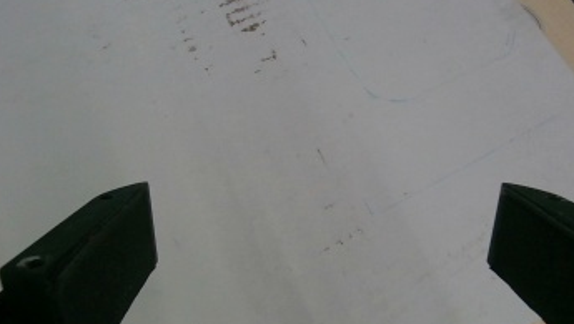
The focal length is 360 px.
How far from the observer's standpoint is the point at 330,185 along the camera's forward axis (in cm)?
27.5

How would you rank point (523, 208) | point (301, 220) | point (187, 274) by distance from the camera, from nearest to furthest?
point (523, 208), point (187, 274), point (301, 220)

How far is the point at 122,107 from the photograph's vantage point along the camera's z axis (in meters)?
0.278

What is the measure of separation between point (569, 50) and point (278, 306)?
39.0cm

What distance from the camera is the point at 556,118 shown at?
32.1 cm

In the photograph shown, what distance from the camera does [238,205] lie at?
262 millimetres

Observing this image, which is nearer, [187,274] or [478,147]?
[187,274]

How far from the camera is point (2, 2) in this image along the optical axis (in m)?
0.297

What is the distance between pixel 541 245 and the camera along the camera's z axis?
0.252ft

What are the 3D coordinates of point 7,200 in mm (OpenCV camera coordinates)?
(-191, 26, 245)

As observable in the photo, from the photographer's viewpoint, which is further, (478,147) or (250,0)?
(250,0)

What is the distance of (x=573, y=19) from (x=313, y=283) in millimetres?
405

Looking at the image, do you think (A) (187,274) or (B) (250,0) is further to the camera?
(B) (250,0)

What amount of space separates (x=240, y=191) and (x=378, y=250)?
0.360 feet

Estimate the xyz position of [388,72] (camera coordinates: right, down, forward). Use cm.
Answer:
(8.8, -7.8, 31.7)

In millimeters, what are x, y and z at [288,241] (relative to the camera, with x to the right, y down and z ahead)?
(1, 57, 257)

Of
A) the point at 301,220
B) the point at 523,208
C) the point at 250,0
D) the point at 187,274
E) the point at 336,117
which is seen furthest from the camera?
the point at 250,0

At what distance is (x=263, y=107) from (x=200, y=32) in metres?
0.087

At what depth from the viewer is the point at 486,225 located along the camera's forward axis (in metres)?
0.279

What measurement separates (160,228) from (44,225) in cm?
7.7

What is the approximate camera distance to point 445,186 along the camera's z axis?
285 millimetres

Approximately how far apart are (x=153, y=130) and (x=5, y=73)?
122mm

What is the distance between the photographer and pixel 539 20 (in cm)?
38.4
